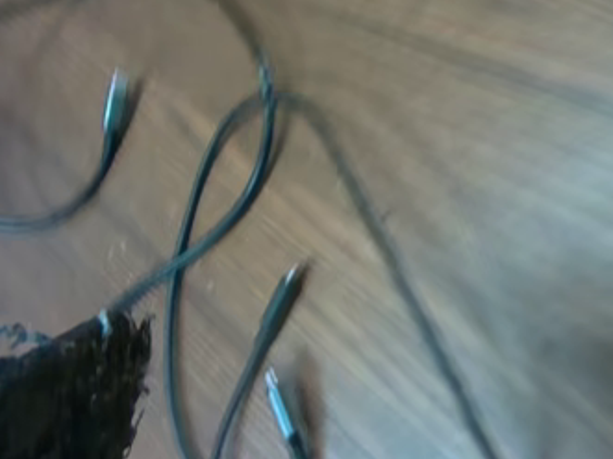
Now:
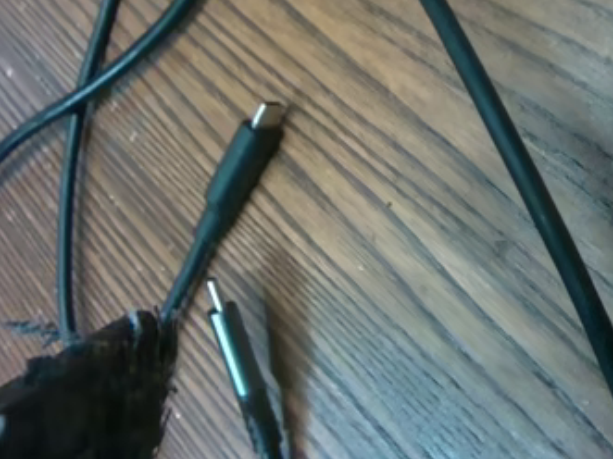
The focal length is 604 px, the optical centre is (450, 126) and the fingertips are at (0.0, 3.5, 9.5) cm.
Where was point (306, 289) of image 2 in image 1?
[321, 373]
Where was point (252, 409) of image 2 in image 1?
[290, 443]
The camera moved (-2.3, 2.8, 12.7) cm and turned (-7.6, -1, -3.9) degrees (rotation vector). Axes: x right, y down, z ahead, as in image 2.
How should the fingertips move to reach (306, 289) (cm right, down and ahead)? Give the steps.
Match in image 1: (321, 373)
Lens distortion: small, but the shift is too small to rely on once the turn is undone
Depth by eye ≈ 15.0 cm
Right of the camera = (x - centre x) × depth / focal length = (306 - 450) × 15.0 / 604 = -3.6 cm
Down from the camera = (y - centre y) × depth / focal length = (289 - 126) × 15.0 / 604 = 4.0 cm
From the fingertips = (right, down, depth) - fingertips = (-3.6, 4.0, 15.0) - (0.0, 3.5, 9.5) = (-3.6, 0.5, 5.5) cm
Between the fingers? no
